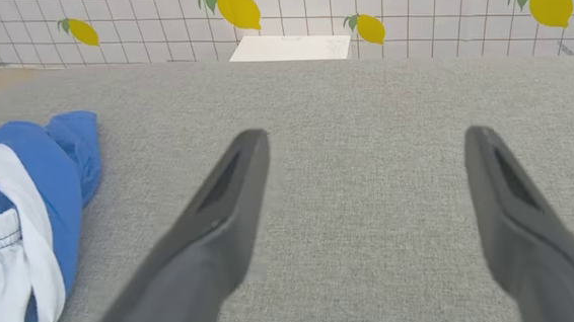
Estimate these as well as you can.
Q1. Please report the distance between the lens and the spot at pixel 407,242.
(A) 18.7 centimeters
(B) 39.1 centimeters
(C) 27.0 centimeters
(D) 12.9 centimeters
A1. (C)

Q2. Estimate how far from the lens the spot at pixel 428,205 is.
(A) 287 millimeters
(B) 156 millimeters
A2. (A)

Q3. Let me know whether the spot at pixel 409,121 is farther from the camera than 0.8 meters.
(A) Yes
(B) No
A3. (B)

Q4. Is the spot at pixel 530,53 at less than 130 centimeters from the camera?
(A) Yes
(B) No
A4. (A)

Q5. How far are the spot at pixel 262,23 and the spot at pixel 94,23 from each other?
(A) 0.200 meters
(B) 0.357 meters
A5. (B)

